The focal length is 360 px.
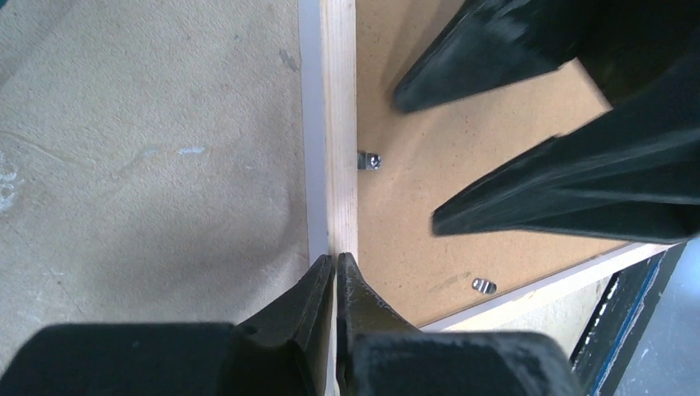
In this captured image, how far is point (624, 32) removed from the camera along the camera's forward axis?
12.1cm

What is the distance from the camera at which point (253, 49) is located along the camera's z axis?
137 millimetres

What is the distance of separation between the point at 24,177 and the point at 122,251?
36mm

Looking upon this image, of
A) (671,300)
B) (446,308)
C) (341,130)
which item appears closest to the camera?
(341,130)

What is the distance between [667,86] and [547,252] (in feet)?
0.673

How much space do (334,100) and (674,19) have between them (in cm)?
10.8

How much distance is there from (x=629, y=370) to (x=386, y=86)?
1.514ft

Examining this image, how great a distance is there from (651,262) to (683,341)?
0.217 m

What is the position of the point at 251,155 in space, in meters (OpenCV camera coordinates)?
(-0.042, -0.019, 0.144)

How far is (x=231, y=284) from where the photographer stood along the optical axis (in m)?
0.150

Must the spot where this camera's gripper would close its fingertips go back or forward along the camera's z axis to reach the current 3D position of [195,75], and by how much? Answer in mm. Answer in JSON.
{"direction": "back", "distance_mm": 20}

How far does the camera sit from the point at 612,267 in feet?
1.002

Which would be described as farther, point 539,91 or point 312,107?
point 539,91

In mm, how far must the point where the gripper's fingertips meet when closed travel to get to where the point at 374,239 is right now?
31

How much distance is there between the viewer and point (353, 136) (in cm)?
14.3

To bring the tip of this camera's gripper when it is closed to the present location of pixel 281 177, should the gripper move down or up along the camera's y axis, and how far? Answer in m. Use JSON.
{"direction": "up", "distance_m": 0.035}

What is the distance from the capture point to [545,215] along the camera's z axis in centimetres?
11.5

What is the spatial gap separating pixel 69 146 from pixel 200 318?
0.259 feet

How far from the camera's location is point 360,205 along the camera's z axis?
0.167m

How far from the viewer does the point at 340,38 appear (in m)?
0.134

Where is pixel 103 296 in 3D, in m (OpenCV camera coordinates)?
(-0.091, 0.034, 0.127)

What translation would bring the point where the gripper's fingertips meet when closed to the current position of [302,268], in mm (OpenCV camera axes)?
(-17, 6, 18)

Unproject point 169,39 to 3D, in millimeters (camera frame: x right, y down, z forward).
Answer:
(-64, -56, 122)

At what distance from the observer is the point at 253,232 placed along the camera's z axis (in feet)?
0.495

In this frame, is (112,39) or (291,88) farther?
(291,88)

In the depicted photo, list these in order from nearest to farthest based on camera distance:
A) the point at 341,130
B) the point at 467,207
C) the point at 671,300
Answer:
the point at 467,207, the point at 341,130, the point at 671,300
